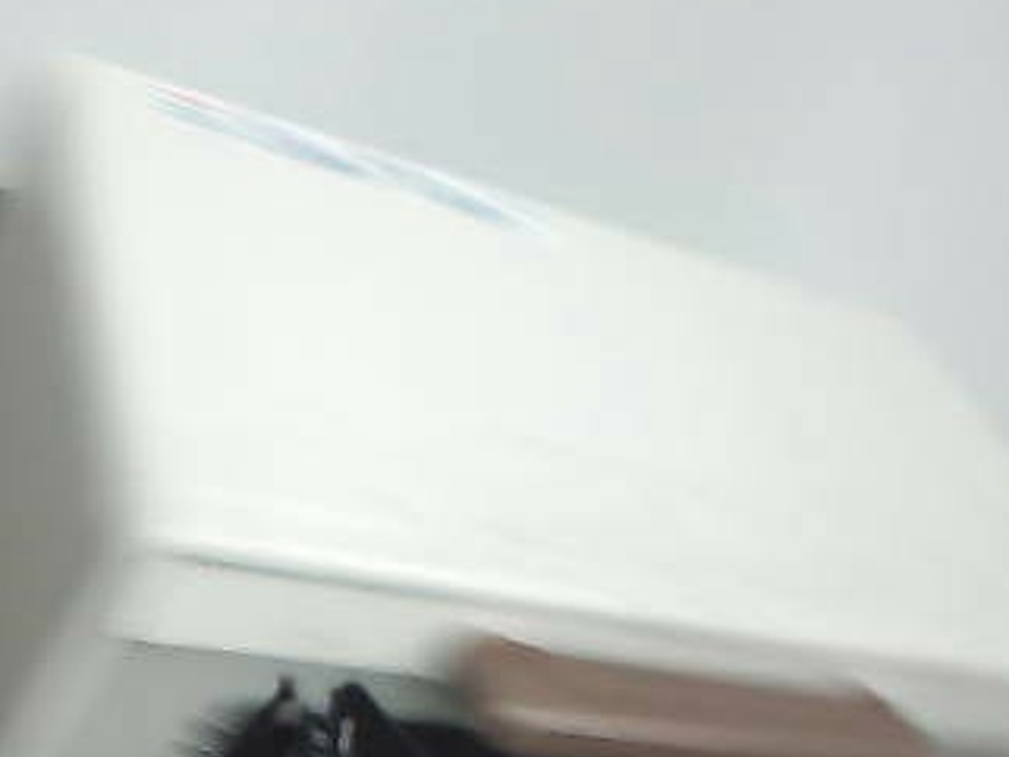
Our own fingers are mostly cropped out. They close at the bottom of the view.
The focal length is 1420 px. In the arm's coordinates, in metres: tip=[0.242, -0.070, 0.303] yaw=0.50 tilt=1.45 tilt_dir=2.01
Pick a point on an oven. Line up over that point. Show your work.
Oven: at (520, 485)
Going straight down, the gripper lands: below the image
Error right in the image ≈ 0.081 m
Error up in the image ≈ 0.189 m
Image right, in the arm's axes = (cos(yaw), sin(yaw)) = (cos(0.50), sin(0.50)) = (0.878, 0.479)
Image up, in the arm's axes = (-sin(yaw), cos(yaw)) = (-0.479, 0.878)
Move = error right × image right + error up × image up = 0.081 × (0.878, 0.479) + 0.189 × (-0.479, 0.878) = (-0.019, 0.205) m
Goal = tip + move = (0.242, -0.070) + (-0.019, 0.205) = (0.223, 0.135) m
Distance to move = √((-0.019)² + 0.205²) = 0.206 m
Already lined up (within 0.02 m)? 0.206 ≥ 0.02, so no
